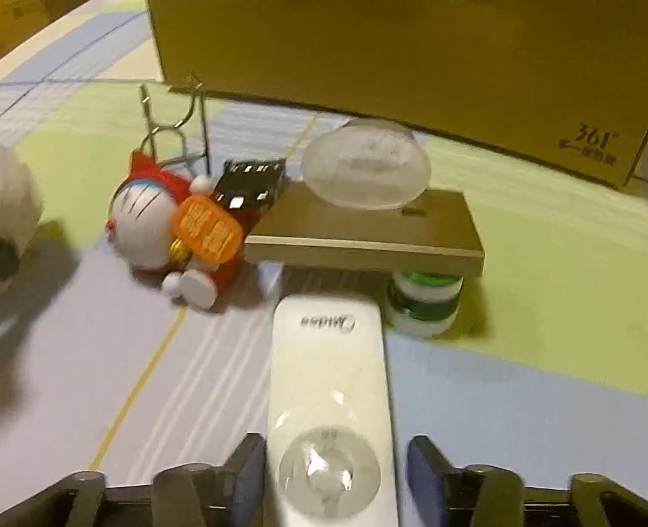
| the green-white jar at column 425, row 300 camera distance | 18 centimetres. |
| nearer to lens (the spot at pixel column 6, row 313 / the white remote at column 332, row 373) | The white remote at column 332, row 373. |
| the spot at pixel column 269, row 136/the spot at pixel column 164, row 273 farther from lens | The spot at pixel column 269, row 136. |
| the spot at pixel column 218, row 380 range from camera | 18 centimetres. |
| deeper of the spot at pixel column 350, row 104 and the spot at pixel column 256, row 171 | The spot at pixel column 350, row 104. |
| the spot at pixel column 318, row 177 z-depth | 21 centimetres. |
